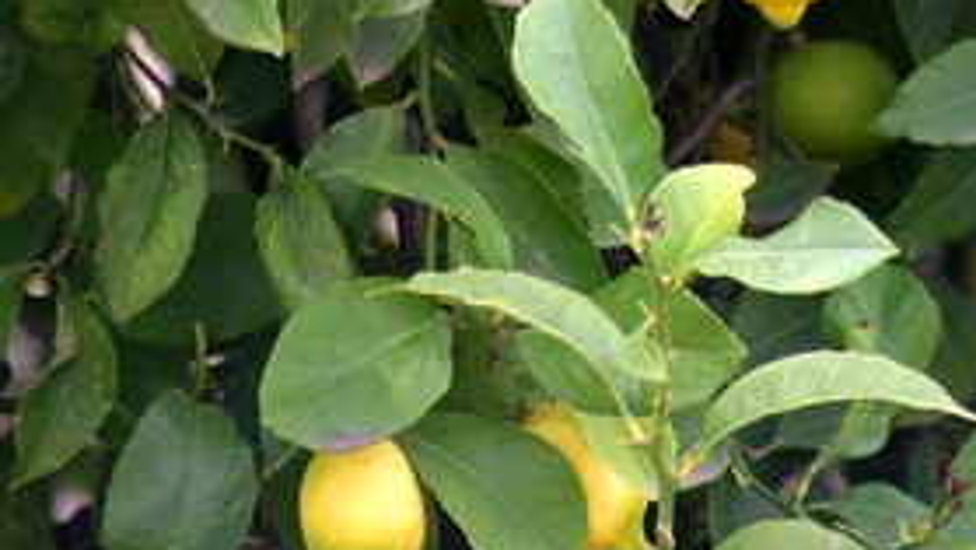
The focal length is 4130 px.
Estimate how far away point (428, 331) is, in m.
1.88
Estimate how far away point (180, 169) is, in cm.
195.3
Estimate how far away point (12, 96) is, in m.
1.98
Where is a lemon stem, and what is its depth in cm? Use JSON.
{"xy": [662, 450], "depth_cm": 174.7}
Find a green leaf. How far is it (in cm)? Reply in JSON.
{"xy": [820, 390], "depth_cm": 172.1}
